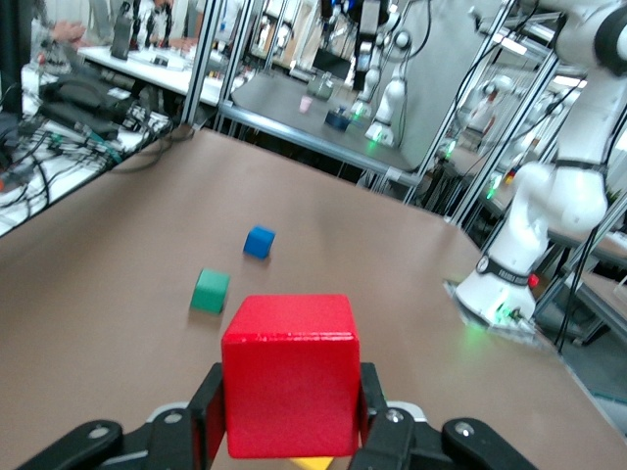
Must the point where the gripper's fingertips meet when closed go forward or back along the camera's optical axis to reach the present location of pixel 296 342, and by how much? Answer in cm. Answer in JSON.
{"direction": "back", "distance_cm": 3.1}

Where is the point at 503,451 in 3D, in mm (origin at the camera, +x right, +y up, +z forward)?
(48, -55, 97)

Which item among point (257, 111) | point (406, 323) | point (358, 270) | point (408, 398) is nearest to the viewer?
point (408, 398)

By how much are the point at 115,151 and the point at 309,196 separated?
595 mm

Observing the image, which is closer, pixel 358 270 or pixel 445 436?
pixel 445 436

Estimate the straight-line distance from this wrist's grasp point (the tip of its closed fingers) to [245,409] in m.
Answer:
0.032

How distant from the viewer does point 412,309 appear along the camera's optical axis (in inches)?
35.34

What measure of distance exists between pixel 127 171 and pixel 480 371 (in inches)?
37.46

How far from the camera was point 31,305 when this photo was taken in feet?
1.709

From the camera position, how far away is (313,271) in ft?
2.890

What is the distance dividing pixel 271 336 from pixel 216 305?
1.726ft

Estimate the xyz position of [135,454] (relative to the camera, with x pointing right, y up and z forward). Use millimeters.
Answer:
(-50, -60, 104)

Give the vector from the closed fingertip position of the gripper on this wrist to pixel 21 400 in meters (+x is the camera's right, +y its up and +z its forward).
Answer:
(-0.314, -0.115, 0.249)

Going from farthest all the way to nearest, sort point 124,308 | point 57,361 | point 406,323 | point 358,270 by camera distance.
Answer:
point 358,270
point 406,323
point 124,308
point 57,361

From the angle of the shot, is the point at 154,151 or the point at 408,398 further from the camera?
the point at 154,151

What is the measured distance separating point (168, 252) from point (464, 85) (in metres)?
1.854

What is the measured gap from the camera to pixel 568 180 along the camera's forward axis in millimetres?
806

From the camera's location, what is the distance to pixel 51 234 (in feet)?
2.155

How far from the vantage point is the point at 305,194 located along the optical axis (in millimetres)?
1302

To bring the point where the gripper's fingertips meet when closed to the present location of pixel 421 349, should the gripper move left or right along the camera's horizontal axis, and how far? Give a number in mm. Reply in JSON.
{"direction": "right", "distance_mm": 226}

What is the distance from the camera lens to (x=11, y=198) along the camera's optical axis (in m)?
0.684

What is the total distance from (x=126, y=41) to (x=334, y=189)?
4.940 feet

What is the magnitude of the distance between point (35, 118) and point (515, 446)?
1253 mm

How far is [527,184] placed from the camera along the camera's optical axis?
0.903m

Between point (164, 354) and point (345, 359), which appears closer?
point (345, 359)

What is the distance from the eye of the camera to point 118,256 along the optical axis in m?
0.672

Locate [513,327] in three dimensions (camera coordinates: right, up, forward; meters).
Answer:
(0.519, -0.233, 0.992)
